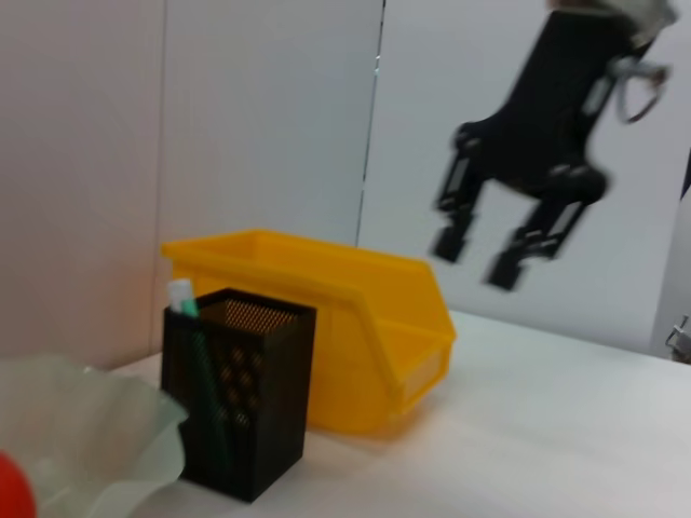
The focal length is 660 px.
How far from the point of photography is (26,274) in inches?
19.29

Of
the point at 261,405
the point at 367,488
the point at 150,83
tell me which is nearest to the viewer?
the point at 261,405

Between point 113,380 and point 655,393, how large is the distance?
0.52 metres

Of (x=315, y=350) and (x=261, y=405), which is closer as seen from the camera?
(x=261, y=405)

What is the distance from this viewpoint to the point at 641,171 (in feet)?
2.60

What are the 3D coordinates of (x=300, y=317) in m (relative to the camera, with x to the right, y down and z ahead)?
(-0.024, 0.035, 0.413)

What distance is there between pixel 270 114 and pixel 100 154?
0.23 m

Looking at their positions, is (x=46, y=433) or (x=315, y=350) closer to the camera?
(x=46, y=433)

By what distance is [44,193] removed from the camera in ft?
1.61

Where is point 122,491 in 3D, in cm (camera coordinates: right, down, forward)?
(-9.6, 10.3, 29.7)

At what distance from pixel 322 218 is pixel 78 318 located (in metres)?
0.39

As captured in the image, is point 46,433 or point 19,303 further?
point 19,303

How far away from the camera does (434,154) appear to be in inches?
35.25

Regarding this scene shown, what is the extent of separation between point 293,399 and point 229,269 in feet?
0.42

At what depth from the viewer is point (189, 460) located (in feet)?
1.35

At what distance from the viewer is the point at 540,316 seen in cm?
86.7

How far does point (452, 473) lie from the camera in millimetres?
466

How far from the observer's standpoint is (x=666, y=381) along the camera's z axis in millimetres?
708

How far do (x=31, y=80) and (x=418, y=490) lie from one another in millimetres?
386

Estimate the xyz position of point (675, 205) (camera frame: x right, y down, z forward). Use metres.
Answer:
(0.397, -0.066, 0.783)

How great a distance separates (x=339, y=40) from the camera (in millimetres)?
816

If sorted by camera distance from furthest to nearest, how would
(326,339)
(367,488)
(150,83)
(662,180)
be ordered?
(662,180) → (150,83) → (326,339) → (367,488)

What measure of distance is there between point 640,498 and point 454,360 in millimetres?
261
